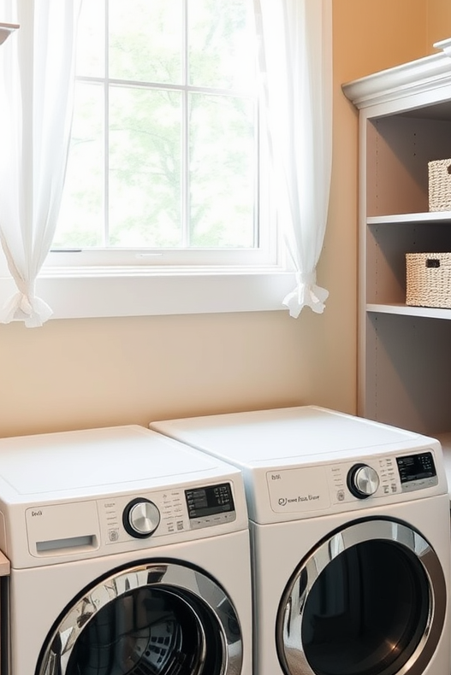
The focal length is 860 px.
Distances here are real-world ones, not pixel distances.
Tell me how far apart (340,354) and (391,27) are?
1129mm

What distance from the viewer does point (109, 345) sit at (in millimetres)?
2490

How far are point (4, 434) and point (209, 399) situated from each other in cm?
65

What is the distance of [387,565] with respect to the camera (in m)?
2.23

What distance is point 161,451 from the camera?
2.19 meters

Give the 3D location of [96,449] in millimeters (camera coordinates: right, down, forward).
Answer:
(-333, 286, 2214)

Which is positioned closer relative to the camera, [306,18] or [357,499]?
[357,499]

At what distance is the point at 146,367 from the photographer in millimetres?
2558

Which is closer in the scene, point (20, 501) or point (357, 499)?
point (20, 501)

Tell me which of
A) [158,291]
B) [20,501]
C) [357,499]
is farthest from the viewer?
[158,291]

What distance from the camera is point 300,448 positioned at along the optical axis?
223 centimetres

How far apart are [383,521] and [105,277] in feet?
3.29

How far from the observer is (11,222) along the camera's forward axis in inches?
86.3

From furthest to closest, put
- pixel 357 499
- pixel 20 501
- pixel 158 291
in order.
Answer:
pixel 158 291 > pixel 357 499 > pixel 20 501

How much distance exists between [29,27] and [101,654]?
5.02 ft

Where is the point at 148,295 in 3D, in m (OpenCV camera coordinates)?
(-0.23, -0.13, 2.52)

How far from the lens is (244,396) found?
2745mm

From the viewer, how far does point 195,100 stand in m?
2.65

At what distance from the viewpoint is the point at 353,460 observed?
6.99 ft

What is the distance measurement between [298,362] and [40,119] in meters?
1.15

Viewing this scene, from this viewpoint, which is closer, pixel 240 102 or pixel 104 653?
pixel 104 653

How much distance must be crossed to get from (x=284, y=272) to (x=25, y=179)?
3.02 feet

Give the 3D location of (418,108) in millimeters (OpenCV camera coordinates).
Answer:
(579, -691, 2590)
